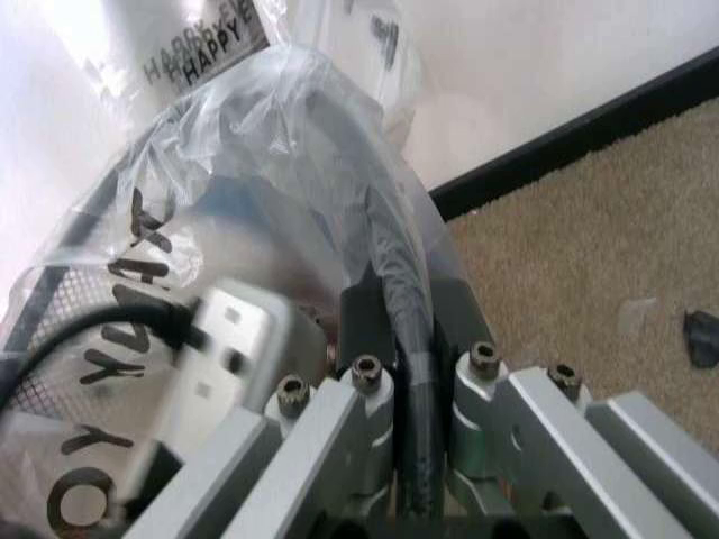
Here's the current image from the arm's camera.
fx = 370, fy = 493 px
> Is it more than 710 mm from the camera to pixel 618,34? (yes/no)
no
> Estimate the extra distance from the camera to pixel 243,181 compared with pixel 566,474. Roughly is fine. Answer in a sentence.
Pixel 243,181 is 78 mm farther back.
> Please compare pixel 473,322 and pixel 266,231 and say which is nearer to the camera. Answer in a sentence.
Pixel 473,322 is nearer.
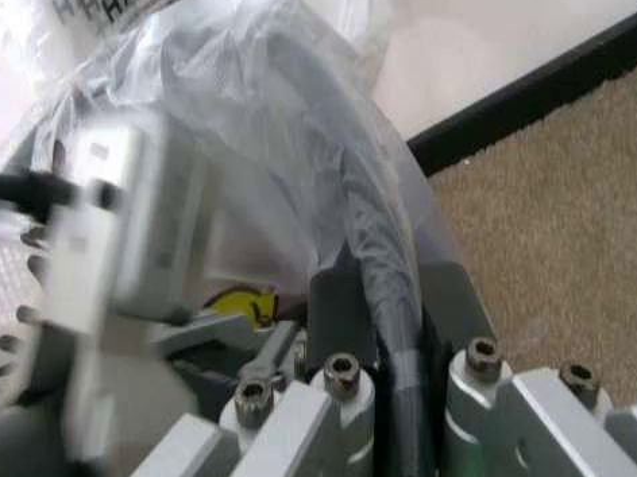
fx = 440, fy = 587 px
> Is it more than 300 mm from the camera to pixel 305,163? (yes/no)
no
> Estimate the extra distance from the camera to pixel 583,94 compared with pixel 174,216. Roughly is fine. Answer in a sentence.
Pixel 583,94 is 330 mm farther back.
> Please compare pixel 250,73 and pixel 636,236 and say which is nearer to the camera. Answer in a sentence.
Pixel 250,73 is nearer.
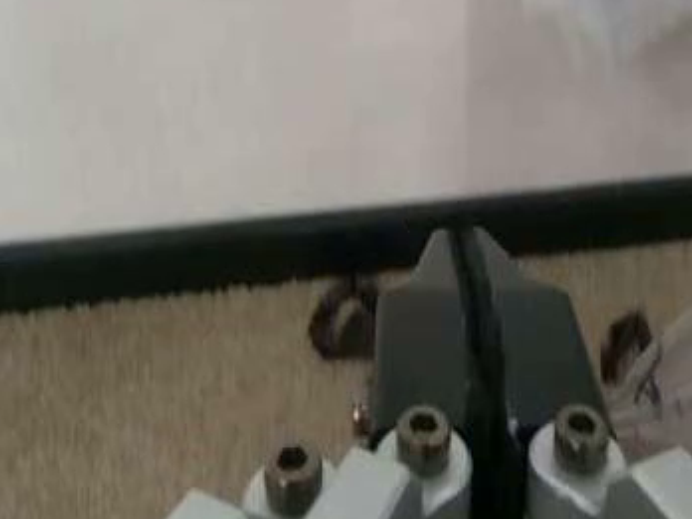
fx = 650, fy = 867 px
> Is it more than 1000 mm from the camera to pixel 90,175? (yes/no)
no
> Estimate the extra distance from the camera to pixel 514,313 compared with pixel 547,474. Roughly is fine. Answer in a sentence.
Pixel 514,313 is 28 mm farther back.
> Please compare pixel 52,126 and pixel 337,331 and say which is nearer to the camera. Answer in a sentence.
Pixel 52,126 is nearer.
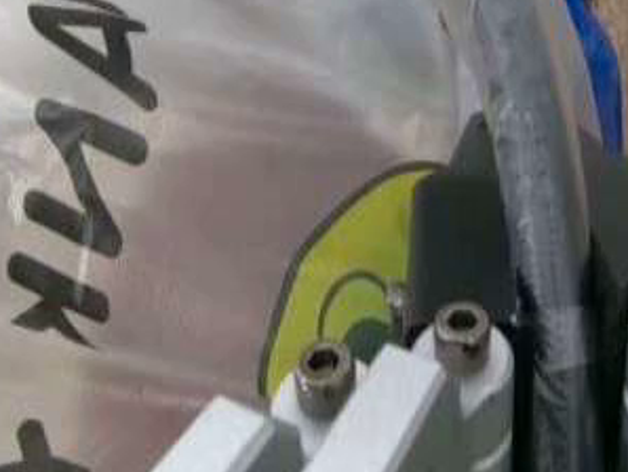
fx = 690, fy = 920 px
> Is it more than 70 mm from the camera to pixel 329,310? (yes/no)
yes
> Estimate the extra distance from the camera to pixel 146,41 compared with pixel 515,331. Roughly is fine. Answer in a sentence.
Pixel 146,41 is 72 mm farther back.
> Please compare pixel 390,458 and pixel 525,470 and say which is nearer to the camera. Answer in a sentence.
Pixel 390,458 is nearer.
